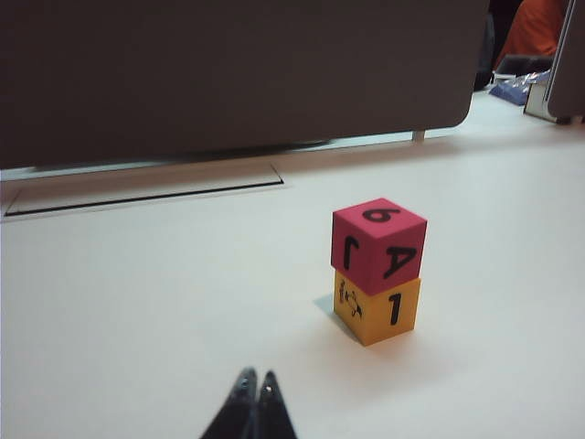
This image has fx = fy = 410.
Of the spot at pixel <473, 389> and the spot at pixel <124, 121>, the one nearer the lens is the spot at pixel <473, 389>.
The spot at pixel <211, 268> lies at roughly 43.4cm from the camera.
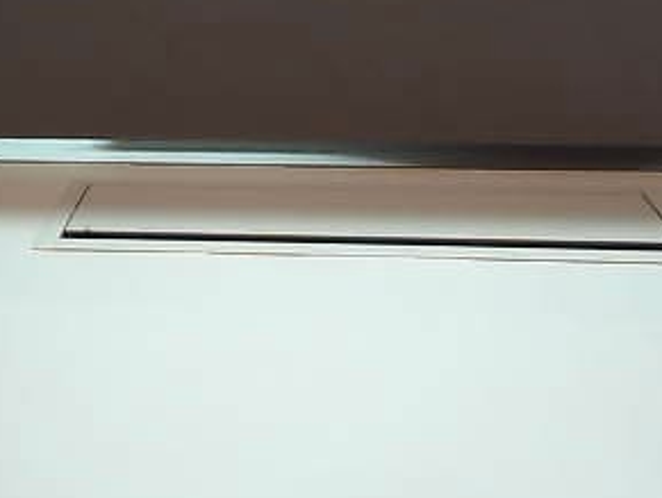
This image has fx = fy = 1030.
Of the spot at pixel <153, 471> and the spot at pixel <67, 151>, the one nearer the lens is the spot at pixel <153, 471>.
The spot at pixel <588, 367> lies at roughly 50.9cm from the camera.
